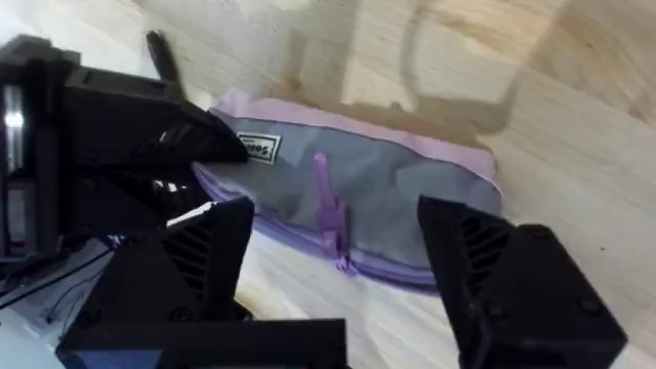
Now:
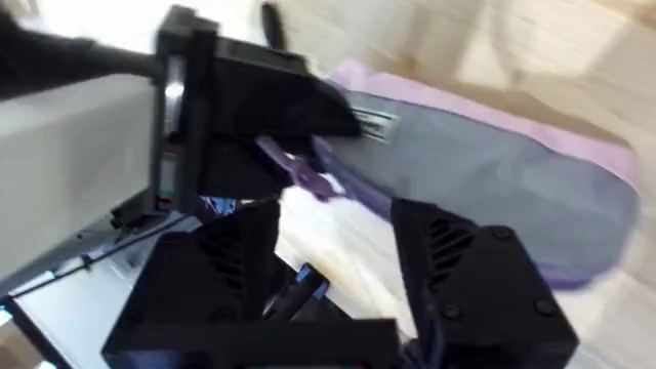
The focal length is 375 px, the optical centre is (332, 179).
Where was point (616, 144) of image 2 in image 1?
[480, 151]
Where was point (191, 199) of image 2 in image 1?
[50, 240]
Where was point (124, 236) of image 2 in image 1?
[11, 288]
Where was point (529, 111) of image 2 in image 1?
[405, 126]
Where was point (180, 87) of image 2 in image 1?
[20, 119]
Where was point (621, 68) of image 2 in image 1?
[472, 82]
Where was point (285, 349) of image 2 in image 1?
on the gripper
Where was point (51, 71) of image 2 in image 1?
out of view
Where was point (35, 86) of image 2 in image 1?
out of view
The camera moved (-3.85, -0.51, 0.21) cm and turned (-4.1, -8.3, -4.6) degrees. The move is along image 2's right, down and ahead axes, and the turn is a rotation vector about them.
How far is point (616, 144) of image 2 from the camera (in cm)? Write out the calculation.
Match in image 1: (480, 151)
Lens distortion: small
Corrected for the turn = (480, 151) rotated by (4.1, 8.3, 4.6) degrees = (552, 136)
Shift in x = 552 - 616 = -64 px
Pixels from centre = 552 - 332 = 220 px
Depth = (focal length * move right - pixels from centre * move ahead) / shift = (375 * (-3.85) - 220 * 0.21) / (-64) = (-1443.75 - 46.2) / (-64) = -1489.95 / (-64) = 23.3 cm
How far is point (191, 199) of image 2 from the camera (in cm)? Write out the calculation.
Match in image 1: (50, 240)
Lens distortion: small
Corrected for the turn = (50, 240) rotated by (4.1, 8.3, 4.6) degrees = (126, 190)
Shift in x = 126 - 191 = -65 px
Pixels from centre = 126 - 332 = -206 px
Depth = (focal length * move right - pixels from centre * move ahead) / shift = (375 * (-3.85) - (-206) * 0.21) / (-65) = (-1443.75 - (-43.26)) / (-65) = -1400.49 / (-65) = 21.5 cm
